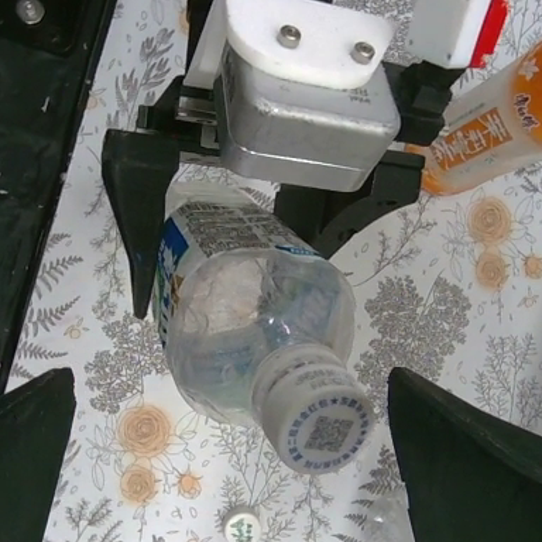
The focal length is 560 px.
### If a line-scan sensor read this frame column by column starting from the right edge, which would it capture first, the printed code or the small white cap near x=240, y=528?
A: the small white cap
B: the printed code
B: the printed code

### If the photo is flipped horizontally, on which side of the small white cap near x=240, y=528 would the printed code appear: left or right?
A: right
B: left
B: left

### In a depth image where larger numbers mean farther from the camera, which would have the larger value, the printed code or the small white cap near x=240, y=528?
A: the printed code
B: the small white cap
B: the small white cap

